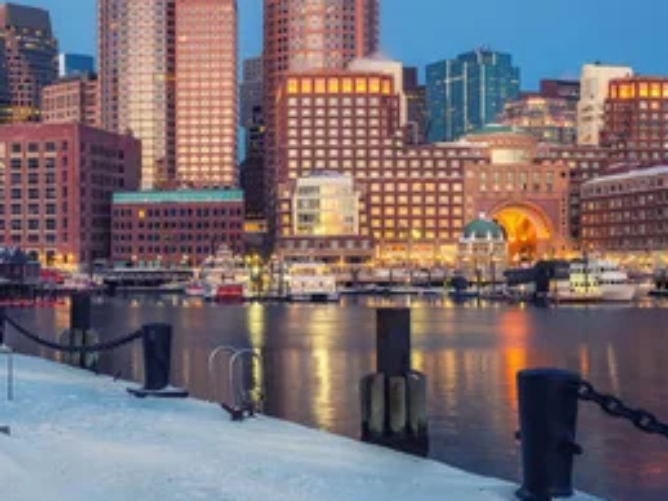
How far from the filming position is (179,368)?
4877 centimetres

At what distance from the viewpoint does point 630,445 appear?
26991 millimetres

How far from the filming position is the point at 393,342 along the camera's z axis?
18567 millimetres

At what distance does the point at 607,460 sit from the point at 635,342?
175 ft

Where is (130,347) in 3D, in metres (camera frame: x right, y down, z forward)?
(-10.80, 5.15, 61.83)

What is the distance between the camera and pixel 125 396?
63.8ft

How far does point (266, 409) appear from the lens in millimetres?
32770

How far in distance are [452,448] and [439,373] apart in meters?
23.1

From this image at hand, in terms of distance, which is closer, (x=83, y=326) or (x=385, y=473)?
(x=385, y=473)

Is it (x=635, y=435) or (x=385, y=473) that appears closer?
(x=385, y=473)

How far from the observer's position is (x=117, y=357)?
55.2 m

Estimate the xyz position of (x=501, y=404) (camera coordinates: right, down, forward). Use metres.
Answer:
(5.02, 4.68, 36.89)

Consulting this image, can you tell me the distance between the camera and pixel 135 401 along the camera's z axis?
60.7ft

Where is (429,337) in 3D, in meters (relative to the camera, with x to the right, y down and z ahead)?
(6.26, 5.83, 80.75)

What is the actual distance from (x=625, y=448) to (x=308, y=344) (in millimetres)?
43098

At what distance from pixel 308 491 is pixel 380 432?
27.0ft

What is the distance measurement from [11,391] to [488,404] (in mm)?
20892

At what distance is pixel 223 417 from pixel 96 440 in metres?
3.80

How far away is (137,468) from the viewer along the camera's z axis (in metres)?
11.4

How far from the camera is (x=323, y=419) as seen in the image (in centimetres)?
3054
